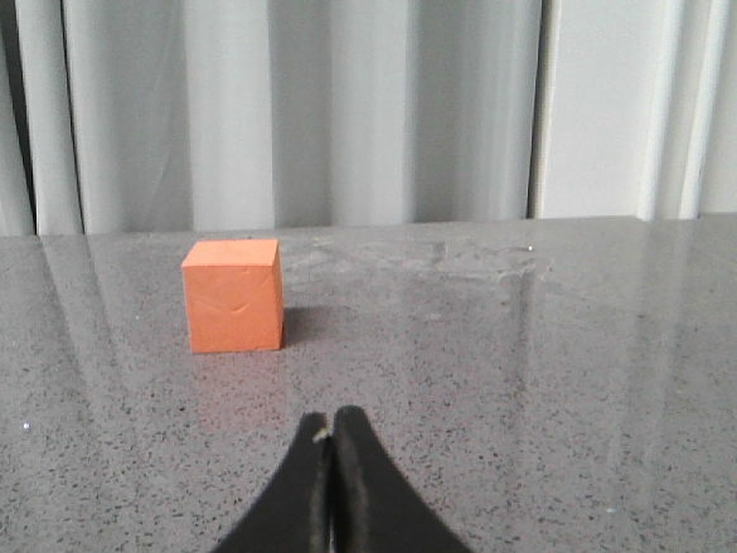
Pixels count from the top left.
> How far ahead of the fingertips, along the gripper's axis, is the orange cube, in mm?
The remaining forward travel before the fingers are even with the orange cube is 281 millimetres.
> am I lined up on the orange cube to within 47 millimetres
(yes/no)
No.
